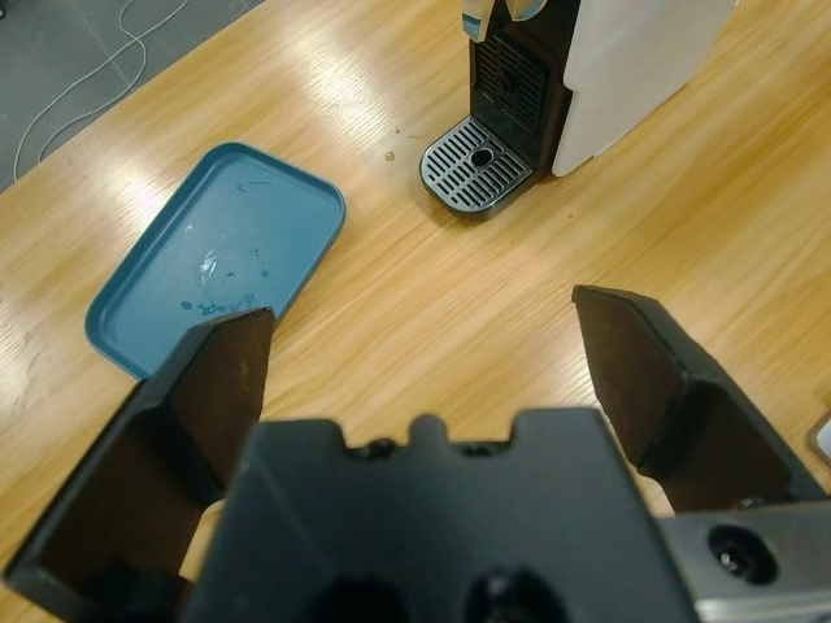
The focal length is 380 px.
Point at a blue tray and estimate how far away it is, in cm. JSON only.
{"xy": [243, 232], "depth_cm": 37.2}
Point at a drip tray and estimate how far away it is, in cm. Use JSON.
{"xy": [471, 169], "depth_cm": 33.5}
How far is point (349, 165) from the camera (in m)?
0.379
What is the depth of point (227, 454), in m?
0.088
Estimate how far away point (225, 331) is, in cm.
9.3
